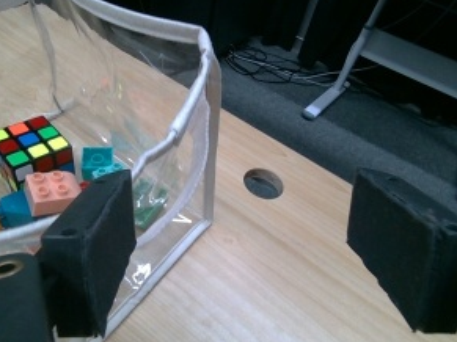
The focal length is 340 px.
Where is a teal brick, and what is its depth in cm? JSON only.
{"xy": [99, 162], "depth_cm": 35.8}
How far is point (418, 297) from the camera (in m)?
0.069
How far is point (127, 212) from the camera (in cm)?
9.1
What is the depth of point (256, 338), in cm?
28.7
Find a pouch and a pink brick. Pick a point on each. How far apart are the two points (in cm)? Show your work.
Pouch: at (195, 96), depth ≈ 16.3 cm
Pink brick: at (54, 190), depth ≈ 29.4 cm
Gap in the image plane ≈ 14.0 cm
Depth gap = 29.4 - 16.3 = 13.1 cm
Total distance = √(gap in the image plane² + depth gap²) = √(14.0² + 13.1²) = 19.2 cm
